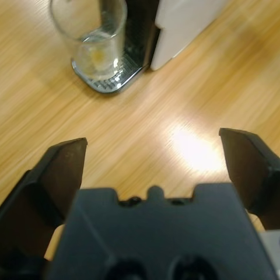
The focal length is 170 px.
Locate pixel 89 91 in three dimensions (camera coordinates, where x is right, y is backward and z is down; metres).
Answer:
(-0.077, -0.278, -0.075)

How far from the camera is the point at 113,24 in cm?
23.7

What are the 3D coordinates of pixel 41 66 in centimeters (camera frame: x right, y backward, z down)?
(-14.6, -27.4, -11.0)

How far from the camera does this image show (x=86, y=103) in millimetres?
275

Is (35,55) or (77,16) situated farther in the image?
(35,55)

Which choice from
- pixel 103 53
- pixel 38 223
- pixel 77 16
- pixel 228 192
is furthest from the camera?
pixel 77 16

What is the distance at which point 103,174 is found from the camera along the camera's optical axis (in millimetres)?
264

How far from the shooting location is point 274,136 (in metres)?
0.30

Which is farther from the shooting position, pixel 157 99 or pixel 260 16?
pixel 260 16

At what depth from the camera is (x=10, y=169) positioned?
0.821ft

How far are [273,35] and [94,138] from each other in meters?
0.39

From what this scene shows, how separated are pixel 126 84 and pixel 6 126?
18.1cm

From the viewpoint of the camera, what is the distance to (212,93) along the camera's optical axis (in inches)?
11.87

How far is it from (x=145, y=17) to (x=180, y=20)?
4.7cm

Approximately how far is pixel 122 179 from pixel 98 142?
0.221 feet

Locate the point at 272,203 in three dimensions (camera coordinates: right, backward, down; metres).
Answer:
(0.060, -0.073, 0.029)

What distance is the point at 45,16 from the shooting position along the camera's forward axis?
285mm

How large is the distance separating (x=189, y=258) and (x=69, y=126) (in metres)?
0.26

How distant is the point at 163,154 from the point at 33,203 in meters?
0.22

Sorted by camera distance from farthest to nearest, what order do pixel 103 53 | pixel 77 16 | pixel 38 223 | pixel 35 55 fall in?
pixel 35 55
pixel 77 16
pixel 103 53
pixel 38 223

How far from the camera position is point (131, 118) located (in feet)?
0.92

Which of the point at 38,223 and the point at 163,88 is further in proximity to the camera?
the point at 163,88

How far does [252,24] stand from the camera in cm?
32.9
